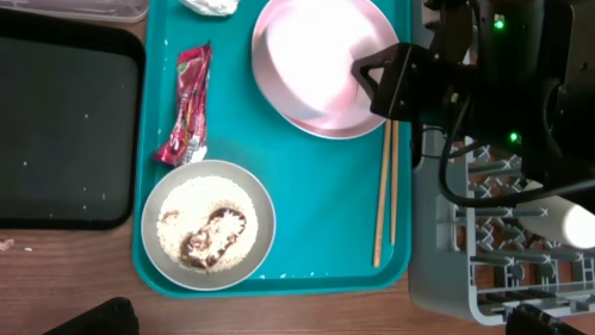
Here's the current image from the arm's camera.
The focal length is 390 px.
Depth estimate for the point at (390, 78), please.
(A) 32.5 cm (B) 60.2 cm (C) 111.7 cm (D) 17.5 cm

A

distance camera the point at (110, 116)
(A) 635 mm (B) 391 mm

B

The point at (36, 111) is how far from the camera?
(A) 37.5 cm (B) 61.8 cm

A

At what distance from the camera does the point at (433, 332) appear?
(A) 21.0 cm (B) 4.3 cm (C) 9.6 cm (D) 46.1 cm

D

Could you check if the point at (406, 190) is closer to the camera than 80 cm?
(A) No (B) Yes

B

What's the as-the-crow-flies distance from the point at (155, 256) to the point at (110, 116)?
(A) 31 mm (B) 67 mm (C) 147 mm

C

